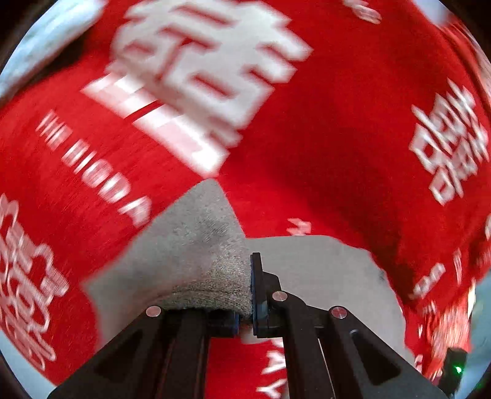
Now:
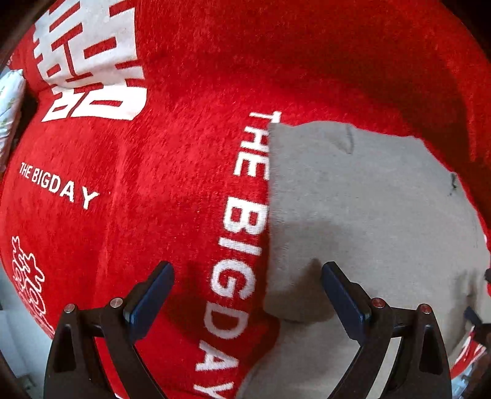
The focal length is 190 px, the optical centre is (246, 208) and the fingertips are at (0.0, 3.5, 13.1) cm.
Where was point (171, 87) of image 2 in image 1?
[248, 170]
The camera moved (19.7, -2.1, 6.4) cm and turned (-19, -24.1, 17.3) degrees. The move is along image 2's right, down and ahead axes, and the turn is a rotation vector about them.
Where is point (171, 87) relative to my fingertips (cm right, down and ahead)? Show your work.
In image 1: (248, 170)
Lens distortion: too large to triangulate
Depth: about 20.3 cm
Right of the camera: about -10.1 cm
Down from the camera: about -16.2 cm
From the fingertips = (right, down, depth) - fingertips = (-10.1, -16.2, 20.3) - (0.0, 3.5, 13.1) = (-10.1, -19.7, 7.2) cm
Would closing now pinch that exact spot? no
